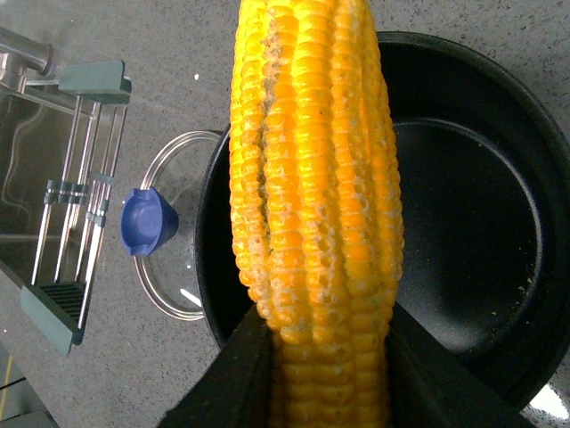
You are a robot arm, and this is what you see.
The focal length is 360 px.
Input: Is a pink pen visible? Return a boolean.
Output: False
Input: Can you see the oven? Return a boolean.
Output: False
Input: Taking depth into account, what's the distance between pixel 536,45 and pixel 525,24? Roughly is fine. Use a full sentence.
Output: In the real scene, pixel 536,45 and pixel 525,24 are separated by 14mm, point to point.
Input: When you look at this photo, can you tell me which of the two, the corn at 311,177 or pixel 505,168, is positioned farther away from the camera that took it? Use a full sentence.
Output: Of the two, the corn at 311,177 and pixel 505,168, the farther is pixel 505,168.
Input: How far does pixel 20,333 lie from the point of view of this shot? Roughly is fine. Use a full sentence.
Output: From where the picture was taken, pixel 20,333 is about 587mm away.
